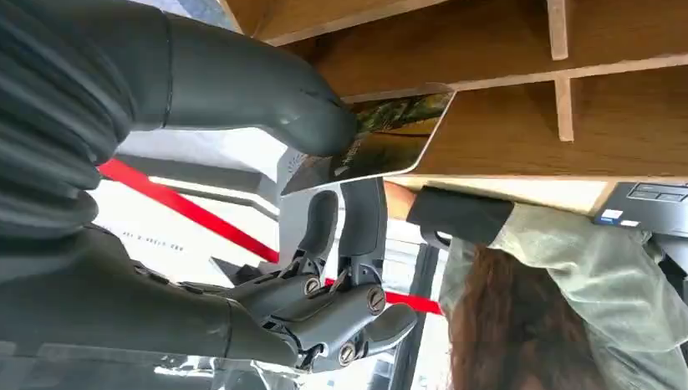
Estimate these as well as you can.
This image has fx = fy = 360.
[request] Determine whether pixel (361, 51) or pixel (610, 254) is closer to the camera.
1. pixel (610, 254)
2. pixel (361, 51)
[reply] 2
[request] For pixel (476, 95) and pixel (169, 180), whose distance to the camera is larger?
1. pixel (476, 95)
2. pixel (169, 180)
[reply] 2
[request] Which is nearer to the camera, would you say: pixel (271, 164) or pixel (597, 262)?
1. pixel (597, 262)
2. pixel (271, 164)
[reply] 1
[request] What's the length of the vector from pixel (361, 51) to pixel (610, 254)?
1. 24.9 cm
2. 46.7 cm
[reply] 2
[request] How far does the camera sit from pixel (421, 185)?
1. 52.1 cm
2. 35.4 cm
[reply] 1
